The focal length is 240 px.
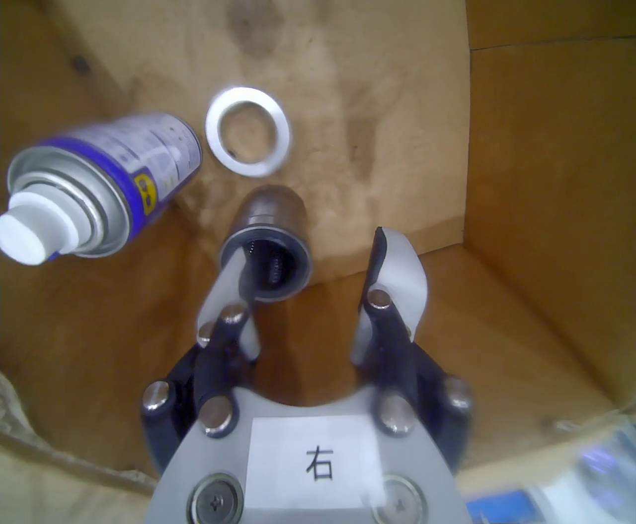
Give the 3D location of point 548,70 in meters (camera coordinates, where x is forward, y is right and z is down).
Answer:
(0.089, 0.100, -0.078)

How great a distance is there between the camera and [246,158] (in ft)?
0.54

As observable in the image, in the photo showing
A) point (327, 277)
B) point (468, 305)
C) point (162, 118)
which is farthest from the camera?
point (327, 277)

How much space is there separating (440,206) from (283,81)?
0.486 feet

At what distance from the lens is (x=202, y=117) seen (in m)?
0.15

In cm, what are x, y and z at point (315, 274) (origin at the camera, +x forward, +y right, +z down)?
(22.7, 0.3, 1.9)

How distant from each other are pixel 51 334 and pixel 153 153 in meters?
0.09

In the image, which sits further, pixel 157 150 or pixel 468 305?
pixel 468 305

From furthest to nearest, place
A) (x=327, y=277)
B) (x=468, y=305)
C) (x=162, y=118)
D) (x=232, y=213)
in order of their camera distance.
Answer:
(x=327, y=277) > (x=232, y=213) > (x=468, y=305) > (x=162, y=118)

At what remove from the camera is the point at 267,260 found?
0.11m

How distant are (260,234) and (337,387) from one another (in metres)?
0.11

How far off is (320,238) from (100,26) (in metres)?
0.19

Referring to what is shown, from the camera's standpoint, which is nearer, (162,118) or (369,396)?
(369,396)

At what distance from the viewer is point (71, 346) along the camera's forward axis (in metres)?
0.09

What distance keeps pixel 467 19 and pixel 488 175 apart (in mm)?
91

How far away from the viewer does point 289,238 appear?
111mm

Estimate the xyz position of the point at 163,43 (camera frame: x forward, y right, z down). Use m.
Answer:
(0.124, -0.082, -0.118)

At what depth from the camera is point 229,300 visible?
0.275 feet

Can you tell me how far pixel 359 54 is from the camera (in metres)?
0.13

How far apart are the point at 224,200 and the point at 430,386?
0.556 ft

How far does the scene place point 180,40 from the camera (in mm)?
124

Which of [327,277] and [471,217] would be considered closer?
[471,217]

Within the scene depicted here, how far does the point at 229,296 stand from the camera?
0.09m
